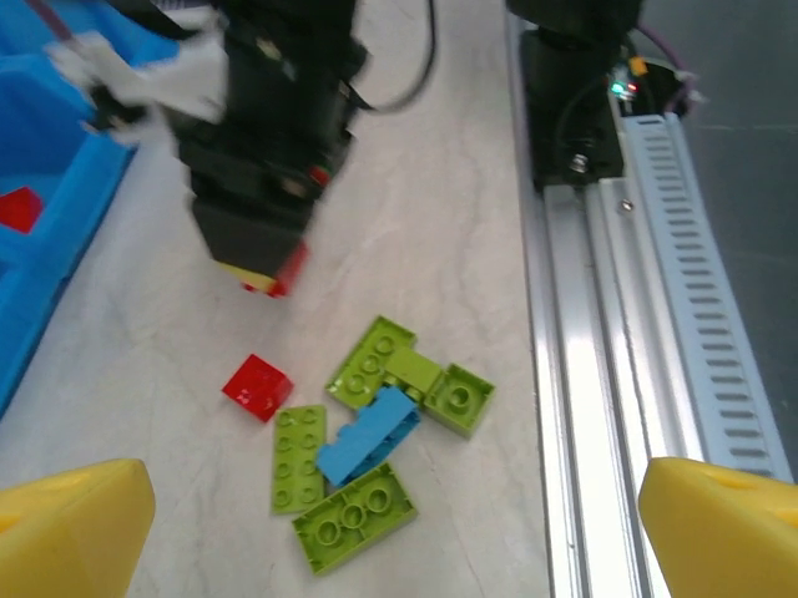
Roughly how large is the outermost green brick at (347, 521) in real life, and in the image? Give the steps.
Real span ≈ 6.3 cm
Endpoints: (303, 550), (401, 488)
Apparent span = √((401 - 303)² + (550 - 488)²) = 116 px
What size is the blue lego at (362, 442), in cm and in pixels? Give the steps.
Real span ≈ 6.2 cm
Endpoints: (327, 477), (408, 399)
Apparent span = √((408 - 327)² + (477 - 399)²) = 112 px
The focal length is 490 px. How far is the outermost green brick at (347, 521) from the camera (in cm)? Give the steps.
Depth = focal length · real span / apparent span = 490 · 6.3 / 116 = 26.6 cm
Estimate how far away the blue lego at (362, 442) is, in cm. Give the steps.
Depth = focal length · real span / apparent span = 490 · 6.2 / 112 = 27.1 cm
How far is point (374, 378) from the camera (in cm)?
31.9
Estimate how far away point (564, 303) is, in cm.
33.7
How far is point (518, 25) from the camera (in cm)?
50.7
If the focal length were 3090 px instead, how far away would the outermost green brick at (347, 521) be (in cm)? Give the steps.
Depth = focal length · real span / apparent span = 3090 · 6.3 / 116 = 167.8 cm
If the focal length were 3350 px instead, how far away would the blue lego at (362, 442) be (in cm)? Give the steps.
Depth = focal length · real span / apparent span = 3350 · 6.2 / 112 = 185.4 cm
